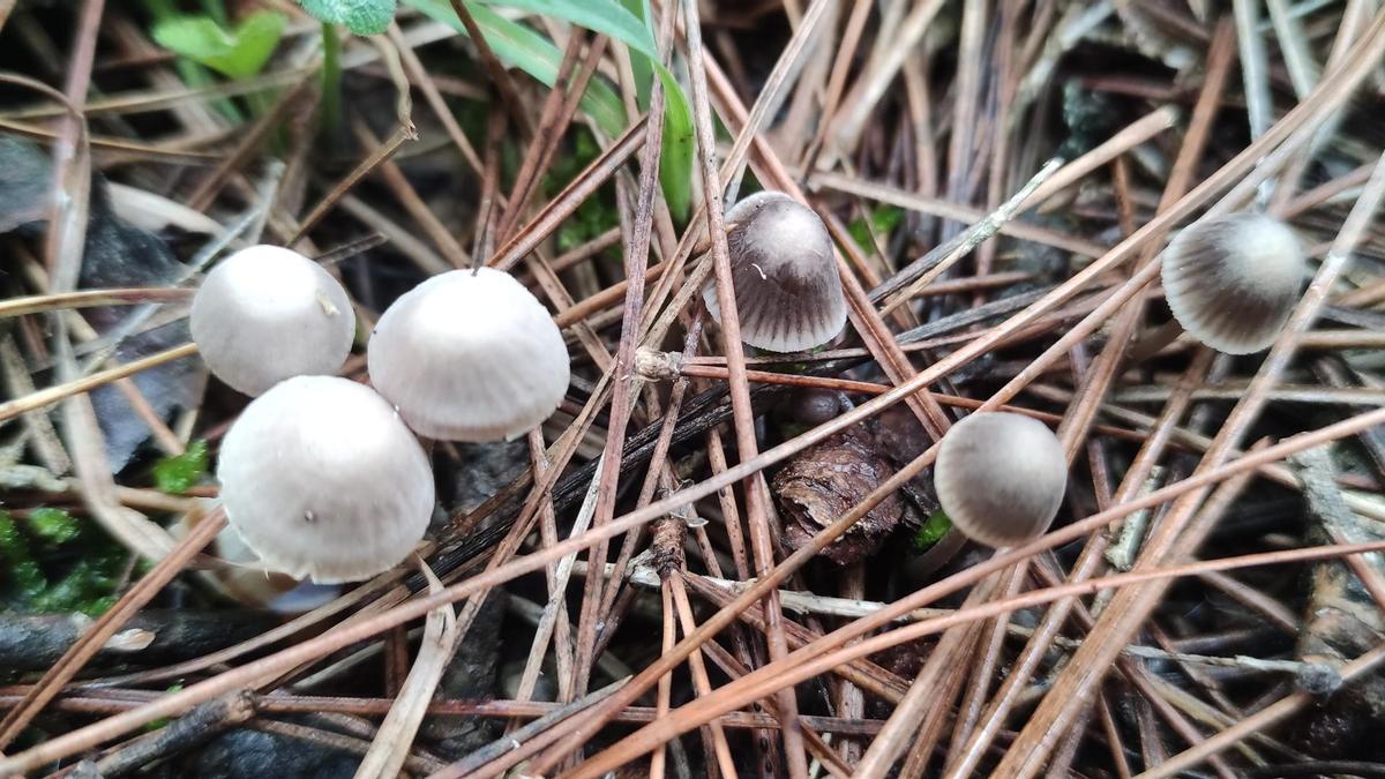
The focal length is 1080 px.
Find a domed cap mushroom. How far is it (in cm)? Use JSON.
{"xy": [324, 481], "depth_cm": 8.2}
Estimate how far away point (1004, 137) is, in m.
0.125
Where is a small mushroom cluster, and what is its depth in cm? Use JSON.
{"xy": [349, 433], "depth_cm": 8.3}
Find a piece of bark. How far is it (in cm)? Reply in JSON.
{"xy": [837, 495], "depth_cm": 10.0}
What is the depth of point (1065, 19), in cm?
12.4
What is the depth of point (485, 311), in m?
0.087
